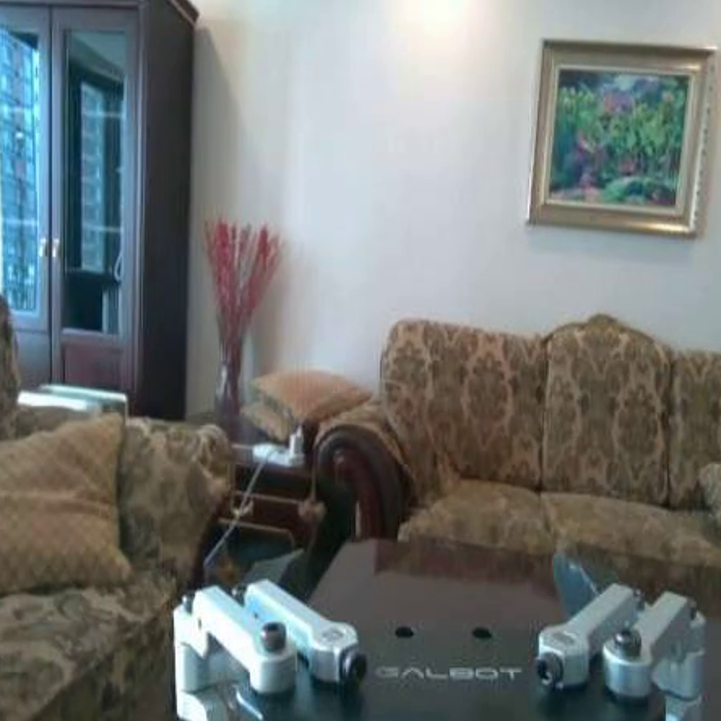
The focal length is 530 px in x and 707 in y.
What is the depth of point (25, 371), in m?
2.609
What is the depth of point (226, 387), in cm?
268.1
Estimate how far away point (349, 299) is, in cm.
277.4
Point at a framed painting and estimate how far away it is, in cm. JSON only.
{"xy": [622, 117], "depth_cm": 250.4}
